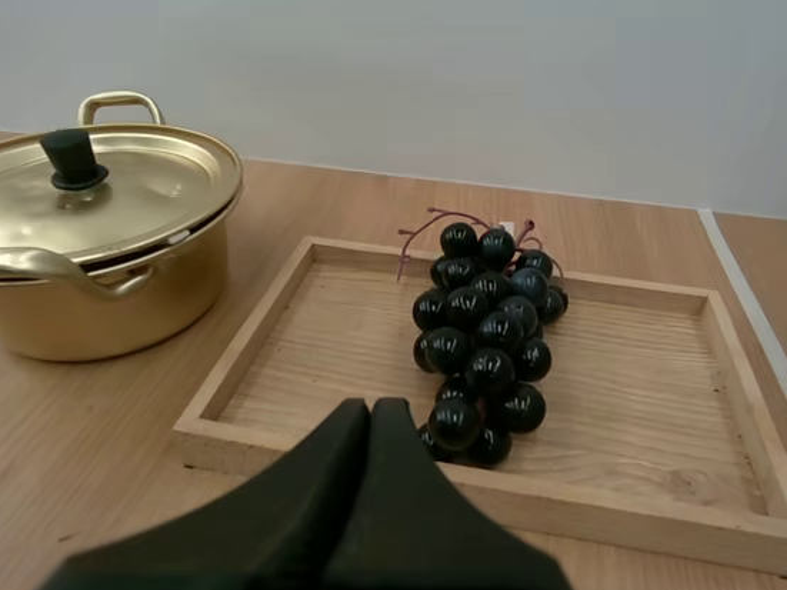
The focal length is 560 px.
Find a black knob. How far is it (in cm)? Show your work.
Location: (69, 150)
Edges: (65, 130), (84, 189)
Span in pixels = sqrt((84 - 65)**2 + (189 - 130)**2) = 62 px
True span ~ 3.1 cm
Depth = focal length * true span / span in pixels = 560 * 3.1 / 62 = 28.0 cm
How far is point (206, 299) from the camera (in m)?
0.321
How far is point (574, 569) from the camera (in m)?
0.216
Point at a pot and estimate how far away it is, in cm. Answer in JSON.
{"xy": [100, 217], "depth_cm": 27.5}
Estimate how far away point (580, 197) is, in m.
0.474
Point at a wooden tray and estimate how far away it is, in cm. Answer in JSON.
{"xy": [656, 453], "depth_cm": 25.4}
